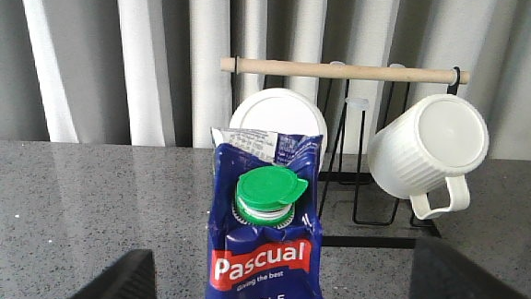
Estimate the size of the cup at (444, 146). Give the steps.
Real span ≈ 11.4 cm
Edges: (396, 196), (478, 113)
Span in pixels = √((478 − 396)² + (196 − 113)²) = 117 px
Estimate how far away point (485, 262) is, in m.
0.478
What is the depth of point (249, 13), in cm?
52.0
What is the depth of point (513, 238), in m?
0.518
